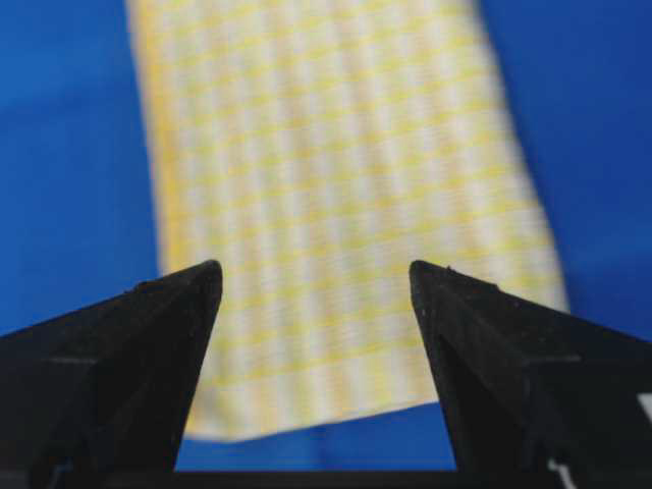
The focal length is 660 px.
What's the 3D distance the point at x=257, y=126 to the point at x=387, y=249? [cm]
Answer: 7.4 cm
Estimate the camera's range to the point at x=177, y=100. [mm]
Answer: 273 mm
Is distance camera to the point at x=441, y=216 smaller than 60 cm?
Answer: Yes
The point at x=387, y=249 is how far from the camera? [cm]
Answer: 23.7 cm
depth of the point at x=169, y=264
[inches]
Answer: 10.1 in
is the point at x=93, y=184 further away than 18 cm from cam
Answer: Yes
